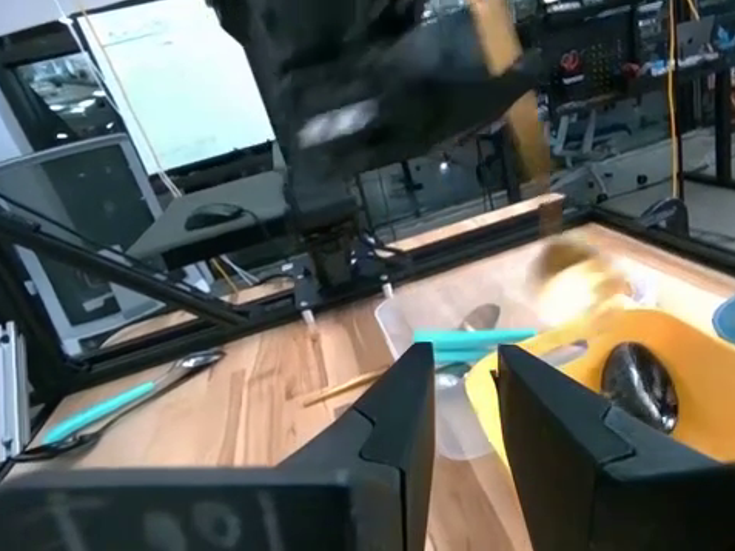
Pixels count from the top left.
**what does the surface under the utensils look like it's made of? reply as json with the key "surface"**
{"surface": "wood"}

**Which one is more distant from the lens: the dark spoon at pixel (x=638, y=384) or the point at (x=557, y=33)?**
the point at (x=557, y=33)

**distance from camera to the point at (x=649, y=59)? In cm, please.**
217.7 centimetres

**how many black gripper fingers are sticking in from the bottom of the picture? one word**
two

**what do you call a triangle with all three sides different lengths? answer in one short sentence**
it's called a scalene triangle.

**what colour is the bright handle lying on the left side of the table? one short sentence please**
the handle on the left is teal.

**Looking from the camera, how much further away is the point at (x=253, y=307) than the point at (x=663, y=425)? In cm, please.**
41.6 centimetres

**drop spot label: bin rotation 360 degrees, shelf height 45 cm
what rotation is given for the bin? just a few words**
360 degrees

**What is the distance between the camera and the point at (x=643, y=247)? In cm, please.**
56.8 centimetres

